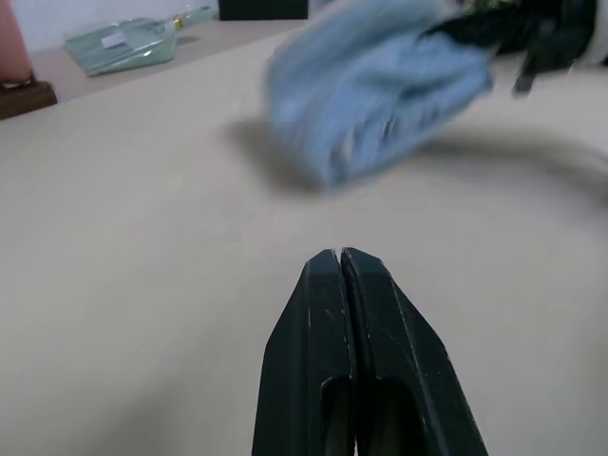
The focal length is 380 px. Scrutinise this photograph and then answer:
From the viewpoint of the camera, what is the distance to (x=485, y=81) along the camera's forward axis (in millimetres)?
255

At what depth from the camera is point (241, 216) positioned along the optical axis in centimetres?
23.8

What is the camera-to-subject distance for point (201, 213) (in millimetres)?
240

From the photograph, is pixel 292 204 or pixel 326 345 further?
pixel 292 204

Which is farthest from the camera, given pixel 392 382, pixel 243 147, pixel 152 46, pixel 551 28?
pixel 152 46

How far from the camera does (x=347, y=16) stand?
24.5 cm

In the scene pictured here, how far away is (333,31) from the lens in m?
0.247

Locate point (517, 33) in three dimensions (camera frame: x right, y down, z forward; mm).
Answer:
(136, -125, 236)

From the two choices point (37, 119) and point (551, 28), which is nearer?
point (551, 28)

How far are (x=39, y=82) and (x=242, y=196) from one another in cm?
29.6

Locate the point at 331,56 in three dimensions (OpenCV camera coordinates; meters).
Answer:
(0.018, -0.116, 0.251)

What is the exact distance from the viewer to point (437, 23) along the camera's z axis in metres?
0.251

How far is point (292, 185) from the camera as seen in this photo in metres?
0.265

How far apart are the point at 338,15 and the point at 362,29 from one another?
1.9 cm

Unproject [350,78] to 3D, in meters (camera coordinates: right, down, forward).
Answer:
(0.030, -0.099, 0.245)

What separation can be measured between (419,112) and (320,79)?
71mm

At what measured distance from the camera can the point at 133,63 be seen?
47.9cm

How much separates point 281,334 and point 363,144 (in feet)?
0.687

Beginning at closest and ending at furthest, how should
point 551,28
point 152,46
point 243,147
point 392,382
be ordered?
point 392,382 < point 551,28 < point 243,147 < point 152,46

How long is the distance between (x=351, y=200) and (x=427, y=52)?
0.111 metres

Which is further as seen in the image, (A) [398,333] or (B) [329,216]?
(B) [329,216]

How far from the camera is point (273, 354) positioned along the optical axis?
0.205 ft
